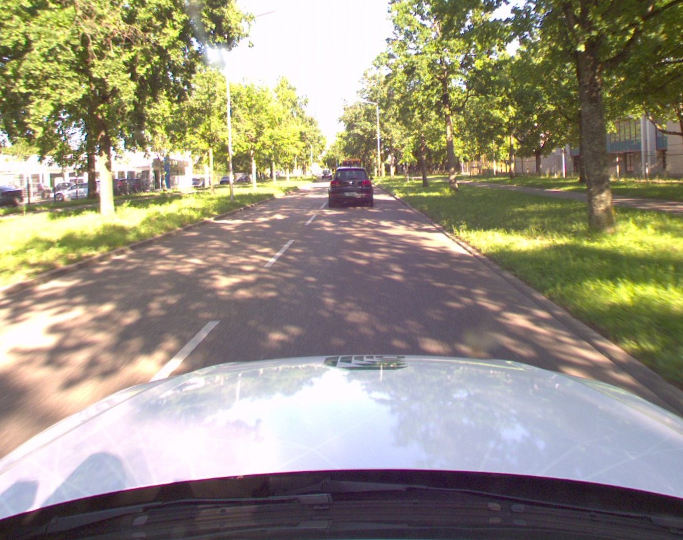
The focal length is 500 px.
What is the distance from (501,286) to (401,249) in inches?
127

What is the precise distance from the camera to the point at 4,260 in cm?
885

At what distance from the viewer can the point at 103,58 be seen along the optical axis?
41.5 ft

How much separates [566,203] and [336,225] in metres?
7.23

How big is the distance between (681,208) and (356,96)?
45662 mm

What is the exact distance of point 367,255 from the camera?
8873mm

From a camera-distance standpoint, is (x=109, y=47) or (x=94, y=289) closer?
(x=94, y=289)

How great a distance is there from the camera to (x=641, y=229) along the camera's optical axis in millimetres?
9394

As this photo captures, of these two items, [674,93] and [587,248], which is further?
[674,93]

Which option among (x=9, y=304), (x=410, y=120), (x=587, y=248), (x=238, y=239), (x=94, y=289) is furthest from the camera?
(x=410, y=120)

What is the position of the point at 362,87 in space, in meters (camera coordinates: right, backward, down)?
(2.41, -54.72, -20.62)

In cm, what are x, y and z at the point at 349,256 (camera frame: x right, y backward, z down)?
(16, -885, -25)

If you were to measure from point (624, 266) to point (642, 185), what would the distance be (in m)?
18.0

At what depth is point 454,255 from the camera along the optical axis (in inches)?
340

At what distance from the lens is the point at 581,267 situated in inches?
258

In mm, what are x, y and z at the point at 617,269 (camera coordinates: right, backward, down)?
(3483, -6287, -23)

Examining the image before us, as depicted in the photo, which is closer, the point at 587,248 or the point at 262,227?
the point at 587,248

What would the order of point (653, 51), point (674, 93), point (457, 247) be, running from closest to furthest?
point (457, 247), point (653, 51), point (674, 93)

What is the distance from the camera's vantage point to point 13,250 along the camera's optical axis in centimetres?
1075

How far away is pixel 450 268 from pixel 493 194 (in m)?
14.6

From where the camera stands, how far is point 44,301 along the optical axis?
6.83 metres

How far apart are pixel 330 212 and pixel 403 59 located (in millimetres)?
8176

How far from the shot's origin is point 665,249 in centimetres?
748
